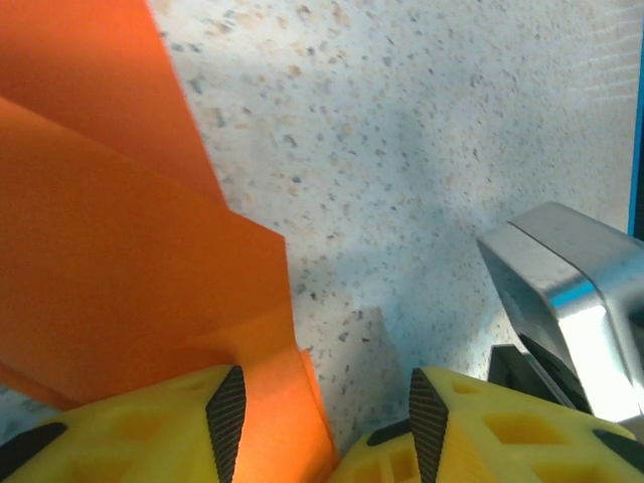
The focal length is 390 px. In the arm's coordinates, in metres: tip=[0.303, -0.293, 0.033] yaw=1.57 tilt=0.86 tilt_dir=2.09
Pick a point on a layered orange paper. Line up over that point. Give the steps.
Layered orange paper: at (137, 284)
Spot straight below the gripper: (276, 362)
Gap right in the picture ≈ -0.036 m
Gap up in the picture ≈ 0.026 m
Picture right, in the arm's axes = (cos(yaw), sin(yaw)) = (cos(1.57), sin(1.57)) = (0.001, 1.000)
Picture up, in the arm's axes = (-sin(yaw), cos(yaw)) = (-1.000, 0.001)
Move = gap right × picture right + gap up × picture up = -0.036 × (0.001, 1.000) + 0.026 × (-1.000, 0.001) = (-0.026, -0.036) m
Goal = tip + move = (0.303, -0.293) + (-0.026, -0.036) = (0.277, -0.329) m
Length of the move = √((-0.026)² + (-0.036)²) = 0.044 m
Lined up already (within 0.02 m)? 0.044 ≥ 0.02, so no
